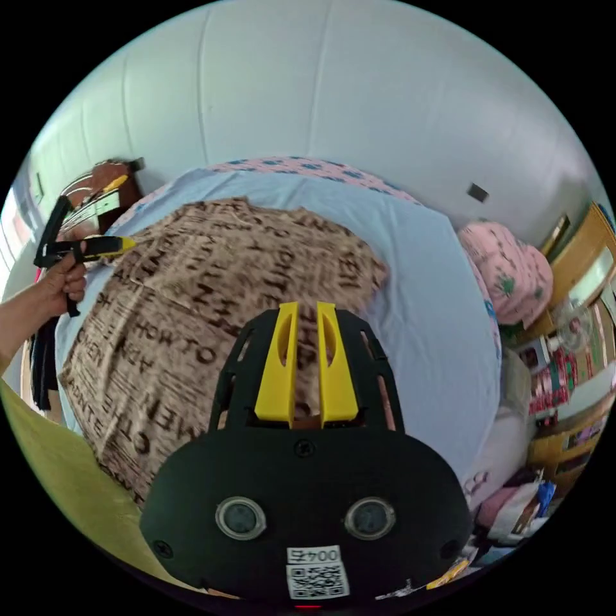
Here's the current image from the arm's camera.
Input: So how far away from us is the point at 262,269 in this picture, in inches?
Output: 11.7 inches
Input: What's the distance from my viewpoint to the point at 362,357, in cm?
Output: 7.8 centimeters
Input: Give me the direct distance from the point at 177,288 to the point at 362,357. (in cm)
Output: 32.7 centimeters
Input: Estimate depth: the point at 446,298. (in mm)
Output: 323 millimeters
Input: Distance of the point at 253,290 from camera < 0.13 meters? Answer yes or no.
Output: no
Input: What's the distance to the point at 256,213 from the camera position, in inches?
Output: 15.6 inches
